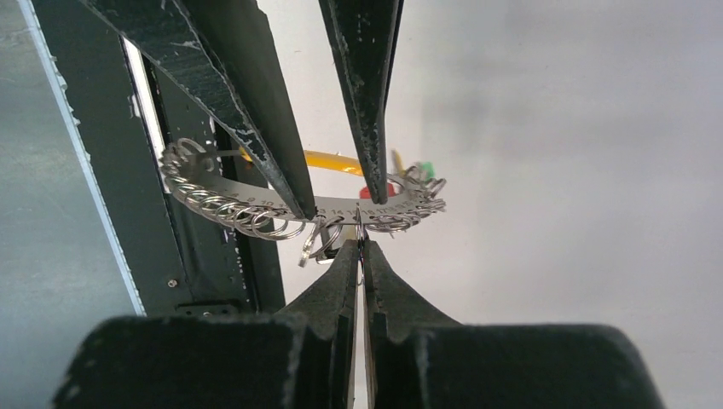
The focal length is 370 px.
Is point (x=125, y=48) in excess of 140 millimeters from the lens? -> Yes
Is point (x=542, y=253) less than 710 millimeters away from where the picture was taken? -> Yes
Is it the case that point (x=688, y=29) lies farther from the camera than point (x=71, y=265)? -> No
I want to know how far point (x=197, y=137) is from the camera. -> 333 millimeters
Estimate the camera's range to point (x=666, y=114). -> 347 millimeters
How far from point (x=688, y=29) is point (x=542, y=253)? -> 242 millimeters
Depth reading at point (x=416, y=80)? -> 323 millimeters
